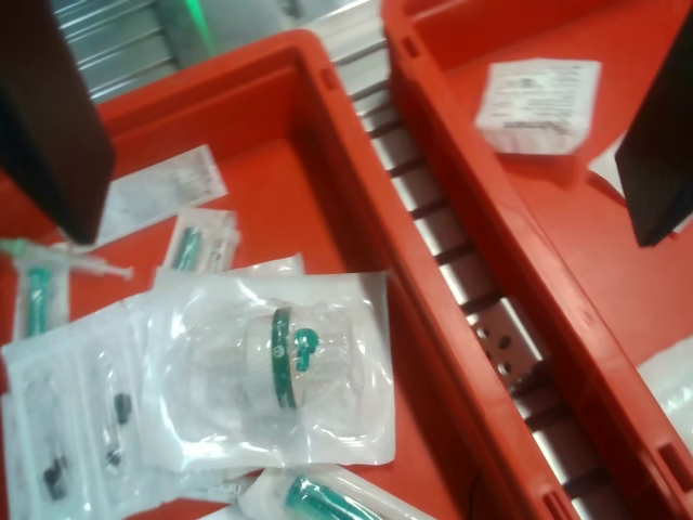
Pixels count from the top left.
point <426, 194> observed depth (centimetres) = 46.2
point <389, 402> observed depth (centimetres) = 38.6
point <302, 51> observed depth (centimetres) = 43.3
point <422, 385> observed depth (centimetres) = 39.5
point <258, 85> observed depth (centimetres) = 45.0
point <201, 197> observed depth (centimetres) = 48.2
